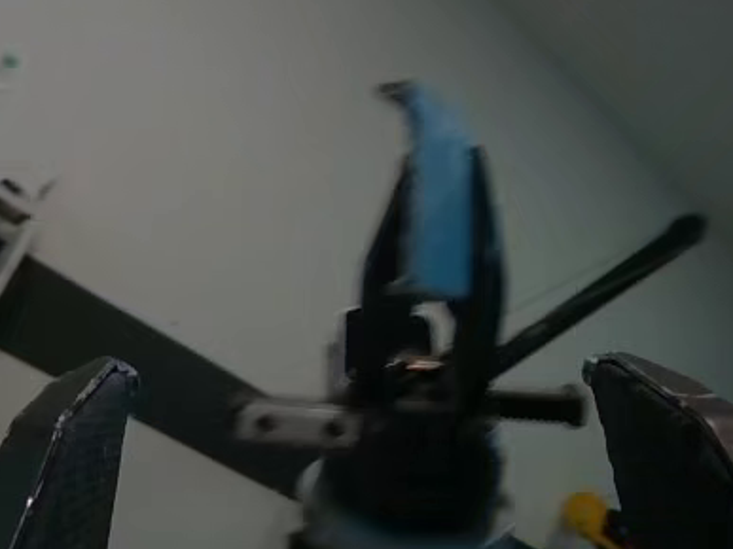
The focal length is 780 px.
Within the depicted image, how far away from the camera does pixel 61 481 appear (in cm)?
7.6

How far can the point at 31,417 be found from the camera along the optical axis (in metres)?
0.081

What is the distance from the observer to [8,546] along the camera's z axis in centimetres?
6.5

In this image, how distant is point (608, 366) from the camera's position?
10.9 centimetres

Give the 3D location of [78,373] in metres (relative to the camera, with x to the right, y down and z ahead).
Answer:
(-0.036, 0.013, 0.093)

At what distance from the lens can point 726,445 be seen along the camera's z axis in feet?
0.267

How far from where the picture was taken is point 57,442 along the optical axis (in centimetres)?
7.7

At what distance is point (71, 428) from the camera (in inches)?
3.15

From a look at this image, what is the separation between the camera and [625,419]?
102mm

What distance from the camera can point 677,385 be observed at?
3.68 inches
